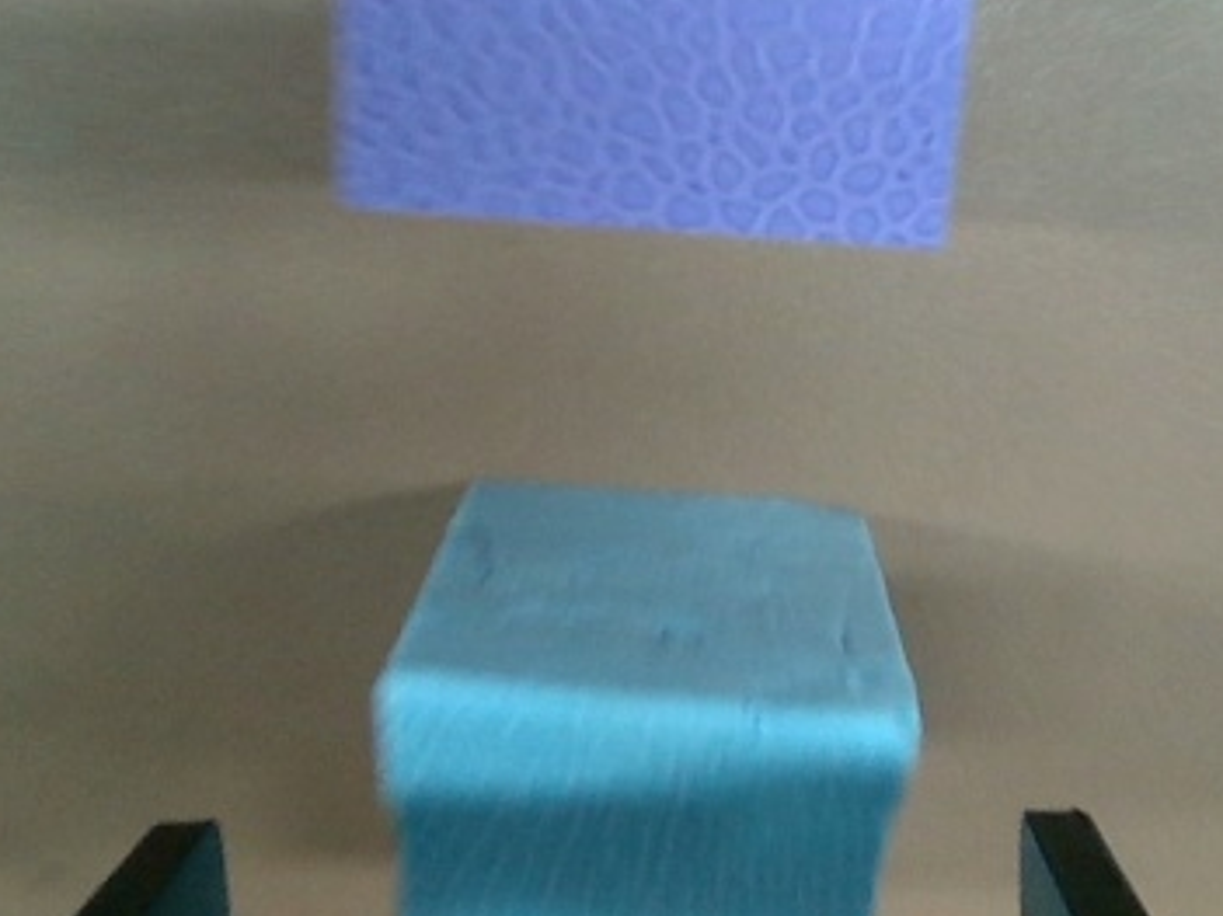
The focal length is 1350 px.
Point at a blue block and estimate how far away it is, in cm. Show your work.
Position in the image: (649, 733)
Endpoints: (385, 791), (888, 839)
Apparent span = √((888 - 385)² + (839 - 791)²) = 505 px
Physical span ≈ 5.1 cm
Depth = focal length · physical span / apparent span = 1350 · 5.1 / 505 = 13.6 cm
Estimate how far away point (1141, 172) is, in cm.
18.4
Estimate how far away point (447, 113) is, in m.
0.117
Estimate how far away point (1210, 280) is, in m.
0.188
